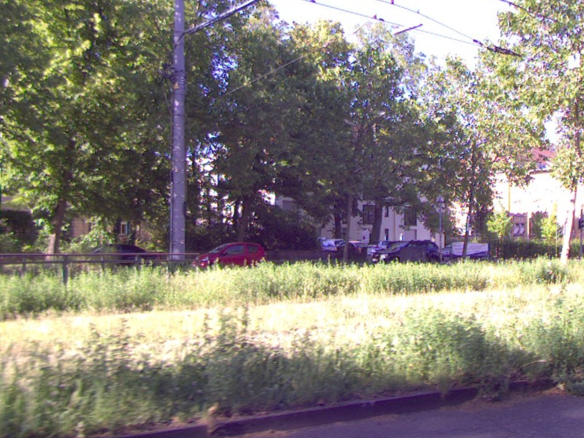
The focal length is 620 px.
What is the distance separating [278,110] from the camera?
977 inches

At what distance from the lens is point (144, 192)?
36.5 meters

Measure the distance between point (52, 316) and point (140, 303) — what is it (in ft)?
6.78

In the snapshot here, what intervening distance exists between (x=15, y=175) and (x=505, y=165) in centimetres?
2358

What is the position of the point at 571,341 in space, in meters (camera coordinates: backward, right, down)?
(-6.24, 2.97, 1.24)

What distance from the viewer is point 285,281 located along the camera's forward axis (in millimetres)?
13089

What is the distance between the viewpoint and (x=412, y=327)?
5708 mm

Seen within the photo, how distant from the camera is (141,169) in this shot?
3532cm

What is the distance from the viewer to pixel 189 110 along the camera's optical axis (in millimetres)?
25998

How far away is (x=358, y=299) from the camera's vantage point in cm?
1229

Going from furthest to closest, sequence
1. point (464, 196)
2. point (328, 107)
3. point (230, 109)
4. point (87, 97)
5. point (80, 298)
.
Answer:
1. point (464, 196)
2. point (87, 97)
3. point (328, 107)
4. point (230, 109)
5. point (80, 298)

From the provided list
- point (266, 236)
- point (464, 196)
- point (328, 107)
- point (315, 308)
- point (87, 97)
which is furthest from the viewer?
point (266, 236)

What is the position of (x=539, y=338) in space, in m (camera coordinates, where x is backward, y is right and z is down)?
(-5.79, 2.42, 1.13)

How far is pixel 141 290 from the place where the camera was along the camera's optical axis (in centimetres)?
1207

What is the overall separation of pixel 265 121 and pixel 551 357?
64.2 ft

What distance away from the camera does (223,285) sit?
1239 cm

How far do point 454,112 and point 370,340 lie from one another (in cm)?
2982

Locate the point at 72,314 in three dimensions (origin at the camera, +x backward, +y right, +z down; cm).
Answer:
(-989, -337, 143)

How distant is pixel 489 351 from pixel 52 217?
30842 mm

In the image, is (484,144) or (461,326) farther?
(484,144)

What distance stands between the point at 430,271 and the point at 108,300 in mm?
8050

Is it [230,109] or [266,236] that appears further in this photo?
[266,236]

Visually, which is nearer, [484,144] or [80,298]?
[80,298]
